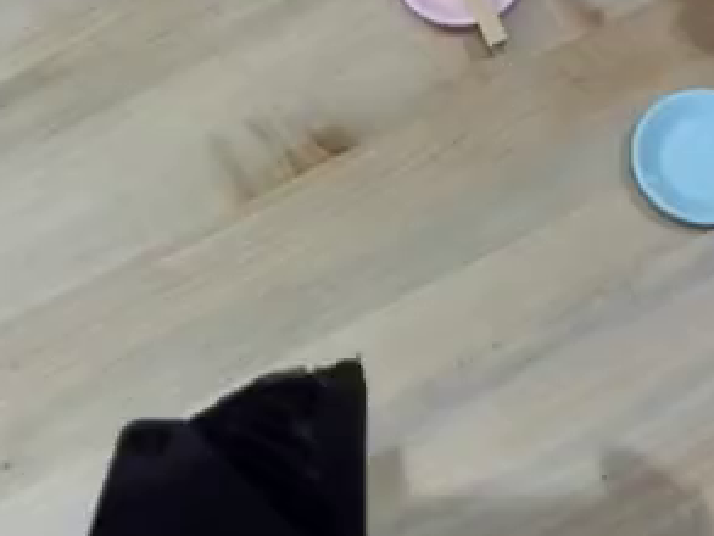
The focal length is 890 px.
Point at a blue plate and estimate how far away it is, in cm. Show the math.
Position in the image: (703, 147)
Endpoints: (705, 91), (705, 225)
Apparent size = 225 − 91 = 134 px
True size ≈ 7.8 cm
Distance = focal length × true size / apparent size = 890 × 7.8 / 134 = 51.8 cm
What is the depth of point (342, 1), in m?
0.53
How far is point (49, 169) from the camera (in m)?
0.51
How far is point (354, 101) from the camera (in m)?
0.52
